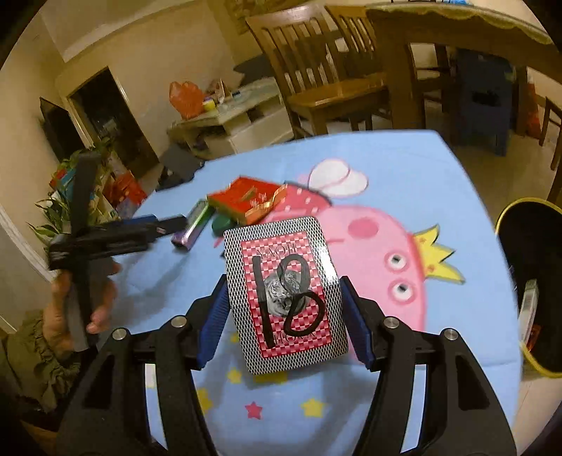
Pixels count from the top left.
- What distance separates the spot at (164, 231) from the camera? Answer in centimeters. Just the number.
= 20
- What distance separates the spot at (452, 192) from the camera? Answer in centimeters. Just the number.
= 19
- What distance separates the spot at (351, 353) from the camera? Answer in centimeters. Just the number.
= 13
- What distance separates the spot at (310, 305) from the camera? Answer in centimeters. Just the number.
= 11
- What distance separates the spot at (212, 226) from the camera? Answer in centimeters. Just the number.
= 27
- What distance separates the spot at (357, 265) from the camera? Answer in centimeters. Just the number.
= 18
